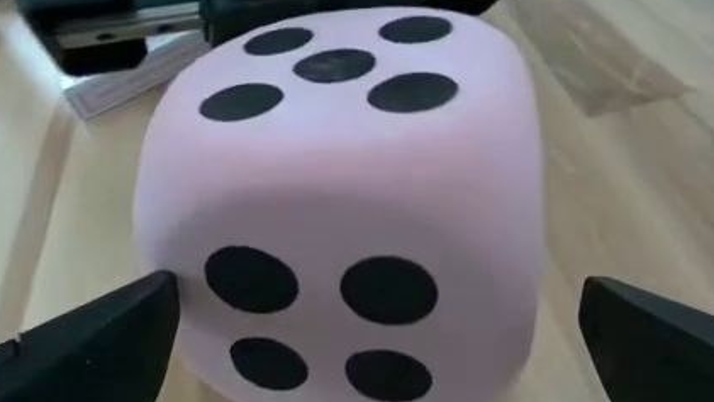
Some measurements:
Q: the depth at the spot at (16,29)? (in cm)
A: Approximately 35.9 cm
Q: If I'm looking through this camera, how far away is the spot at (601,201)? (in cm)
A: Approximately 18.5 cm
Q: Compared with the spot at (82,377), is the spot at (41,287) farther from the camera? (yes/no)
A: Yes
Q: How far away from the viewer does the spot at (711,77) sit? (in cm)
A: Approximately 21.3 cm
